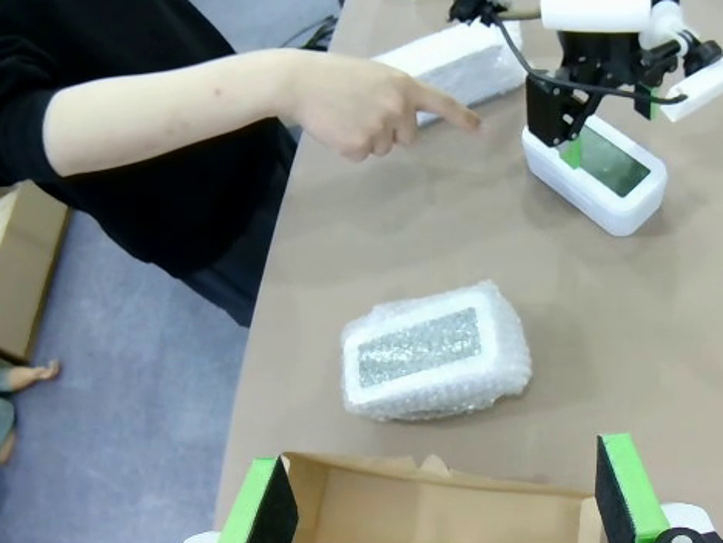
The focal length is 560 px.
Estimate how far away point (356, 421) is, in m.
0.501
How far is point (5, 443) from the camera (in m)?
1.873
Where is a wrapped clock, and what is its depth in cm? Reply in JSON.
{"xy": [437, 352], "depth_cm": 43.5}
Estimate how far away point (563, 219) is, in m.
0.520
